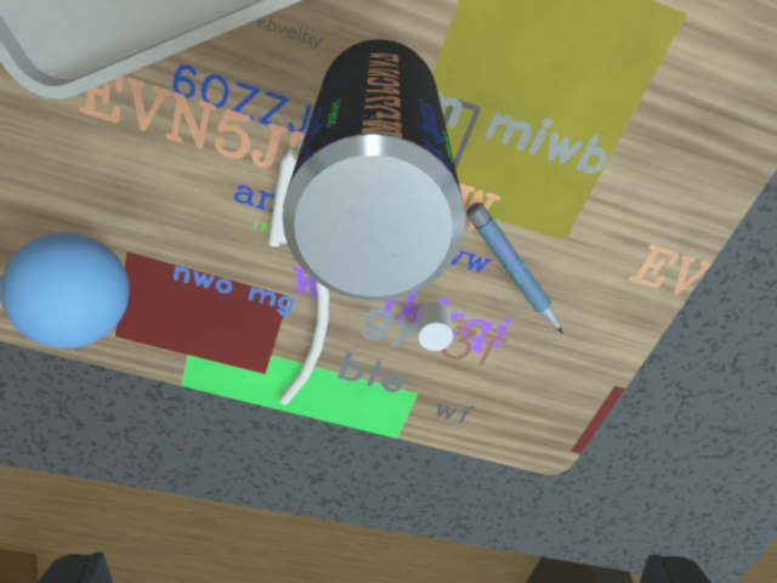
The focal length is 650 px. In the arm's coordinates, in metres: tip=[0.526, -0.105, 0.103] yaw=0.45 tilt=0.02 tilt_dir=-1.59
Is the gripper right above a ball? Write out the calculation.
Ball: at (64, 290)
Spot straight below the gripper: (382, 282)
Error right in the picture ≈ -0.145 m
Error up in the picture ≈ -0.058 m
Picture right, in the arm's axes = (cos(yaw), sin(yaw)) = (cos(0.45), sin(0.45)) = (0.900, 0.435)
Picture up, in the arm's axes = (-sin(yaw), cos(yaw)) = (-0.435, 0.900)
Move = error right × picture right + error up × picture up = -0.145 × (0.900, 0.435) + (-0.058) × (-0.435, 0.900) = (-0.105, -0.115) m
Target = tip + move = (0.526, -0.105) + (-0.105, -0.115) = (0.421, -0.220) m
Distance to move = √((-0.105)² + (-0.115)²) = 0.156 m
Lined up (within 0.02 m)? 0.156 ≥ 0.02, so no
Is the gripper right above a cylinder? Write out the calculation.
Cylinder: at (434, 326)
Spot straight below the gripper: (382, 282)
Error right in the picture ≈ 0.027 m
Error up in the picture ≈ -0.094 m
Picture right, in the arm's axes = (cos(yaw), sin(yaw)) = (cos(0.45), sin(0.45)) = (0.900, 0.435)
Picture up, in the arm's axes = (-sin(yaw), cos(yaw)) = (-0.435, 0.900)
Move = error right × picture right + error up × picture up = 0.027 × (0.900, 0.435) + (-0.094) × (-0.435, 0.900) = (0.065, -0.073) m
Target = tip + move = (0.526, -0.105) + (0.065, -0.073) = (0.591, -0.178) m
Distance to move = √(0.065² + (-0.073)²) = 0.098 m
Lined up (within 0.02 m)? 0.098 ≥ 0.02, so no
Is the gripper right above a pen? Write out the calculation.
Pen: at (511, 261)
Spot straight below the gripper: (382, 282)
Error right in the picture ≈ 0.066 m
Error up in the picture ≈ -0.062 m (measured in the arm's xy plane; from this camera angle, the point appears above the landing spot)
Picture right, in the arm's axes = (cos(yaw), sin(yaw)) = (cos(0.45), sin(0.45)) = (0.900, 0.435)
Picture up, in the arm's axes = (-sin(yaw), cos(yaw)) = (-0.435, 0.900)
Move = error right × picture right + error up × picture up = 0.066 × (0.900, 0.435) + (-0.062) × (-0.435, 0.900) = (0.086, -0.027) m
Target = tip + move = (0.526, -0.105) + (0.086, -0.027) = (0.612, -0.132) m
Distance to move = √(0.086² + (-0.027)²) = 0.090 m
Lined up (within 0.02 m)? 0.090 ≥ 0.02, so no
